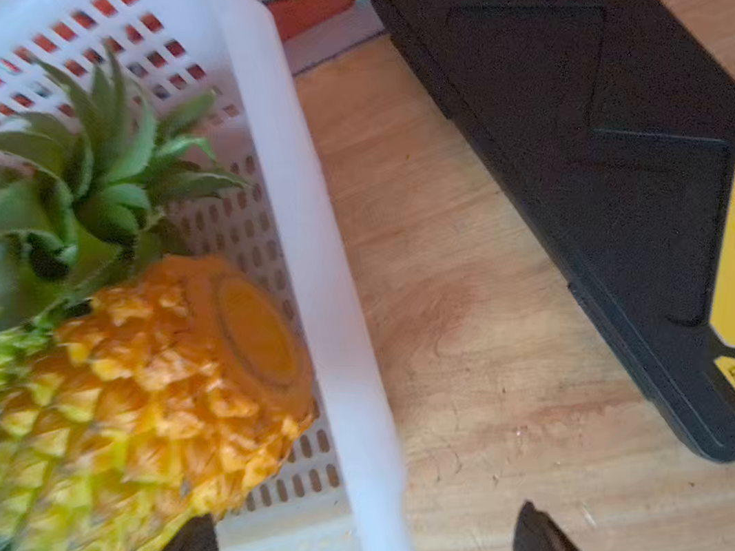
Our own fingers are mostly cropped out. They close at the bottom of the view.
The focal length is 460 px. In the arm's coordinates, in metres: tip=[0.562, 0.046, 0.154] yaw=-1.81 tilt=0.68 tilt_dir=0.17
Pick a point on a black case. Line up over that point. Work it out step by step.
Black case: at (597, 107)
Where the gripper would land: (405, 499)
Gap right in the image ≈ 0.064 m
Gap up in the image ≈ 0.130 m
Image right, in the arm's axes = (cos(yaw), sin(yaw)) = (cos(-1.81), sin(-1.81)) = (-0.237, -0.972)
Image up, in the arm's axes = (-sin(yaw), cos(yaw)) = (0.972, -0.237)
Move = gap right × image right + gap up × image up = 0.064 × (-0.237, -0.972) + 0.130 × (0.972, -0.237) = (0.111, -0.093) m
Goal = tip + move = (0.562, 0.046) + (0.111, -0.093) = (0.673, -0.047) m
Distance to move = √(0.111² + (-0.093)²) = 0.145 m
Lined up already (within 0.02 m)? 0.145 ≥ 0.02, so no
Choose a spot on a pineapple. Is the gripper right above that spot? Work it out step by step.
Pineapple: at (151, 417)
Where the gripper would land: (405, 499)
Gap right in the image ≈ -0.087 m
Gap up in the image ≈ 0.015 m
Image right, in the arm's axes = (cos(yaw), sin(yaw)) = (cos(-1.81), sin(-1.81)) = (-0.237, -0.972)
Image up, in the arm's axes = (-sin(yaw), cos(yaw)) = (0.972, -0.237)
Move = gap right × image right + gap up × image up = -0.087 × (-0.237, -0.972) + 0.015 × (0.972, -0.237) = (0.035, 0.081) m
Goal = tip + move = (0.562, 0.046) + (0.035, 0.081) = (0.597, 0.127) m
Distance to move = √(0.035² + 0.081²) = 0.088 m
Lined up (within 0.02 m)? 0.088 ≥ 0.02, so no
